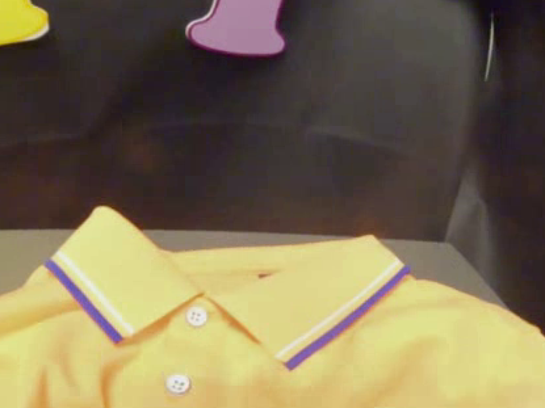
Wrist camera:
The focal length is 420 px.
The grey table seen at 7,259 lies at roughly 23.4 cm from the camera.
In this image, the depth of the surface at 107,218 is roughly 19.4 cm.
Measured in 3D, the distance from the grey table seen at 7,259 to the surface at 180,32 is 42.1 cm.
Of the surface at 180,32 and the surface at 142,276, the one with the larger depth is the surface at 180,32.
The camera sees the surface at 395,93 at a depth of 58.1 cm.
